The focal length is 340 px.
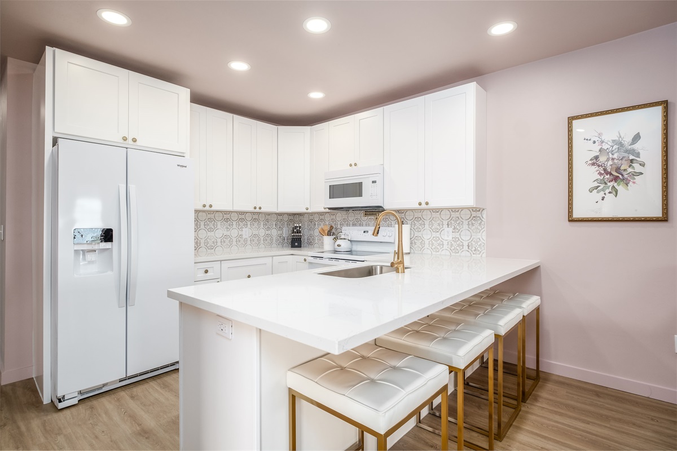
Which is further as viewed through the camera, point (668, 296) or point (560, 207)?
point (560, 207)

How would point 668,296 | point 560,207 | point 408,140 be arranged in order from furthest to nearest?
1. point 408,140
2. point 560,207
3. point 668,296

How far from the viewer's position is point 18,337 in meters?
2.62

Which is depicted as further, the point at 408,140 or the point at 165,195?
the point at 408,140

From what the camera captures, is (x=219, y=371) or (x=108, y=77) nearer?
(x=219, y=371)

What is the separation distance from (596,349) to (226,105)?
12.9 feet

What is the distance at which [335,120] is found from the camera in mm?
3709

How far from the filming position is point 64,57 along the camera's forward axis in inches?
88.9

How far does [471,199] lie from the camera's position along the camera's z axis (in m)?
2.75

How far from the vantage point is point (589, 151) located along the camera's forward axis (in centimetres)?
246

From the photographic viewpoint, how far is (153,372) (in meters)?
2.59

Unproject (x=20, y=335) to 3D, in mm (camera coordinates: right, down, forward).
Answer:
(-2453, 849, 2625)

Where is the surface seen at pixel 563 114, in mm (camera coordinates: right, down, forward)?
(1705, -839, 2578)

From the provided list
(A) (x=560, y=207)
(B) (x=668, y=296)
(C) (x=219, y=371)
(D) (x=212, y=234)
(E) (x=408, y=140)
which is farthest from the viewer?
(D) (x=212, y=234)

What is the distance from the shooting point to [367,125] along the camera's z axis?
11.3 feet

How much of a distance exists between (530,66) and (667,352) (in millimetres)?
2232

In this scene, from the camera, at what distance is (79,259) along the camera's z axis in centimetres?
225

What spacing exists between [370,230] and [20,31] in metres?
3.11

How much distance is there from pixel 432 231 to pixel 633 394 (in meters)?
1.82

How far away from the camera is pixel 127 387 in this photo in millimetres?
2451

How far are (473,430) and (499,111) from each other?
7.89 ft

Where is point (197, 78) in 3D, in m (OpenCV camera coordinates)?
(-1.21, -1.26, 2.93)

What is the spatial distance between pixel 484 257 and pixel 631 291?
0.96 m
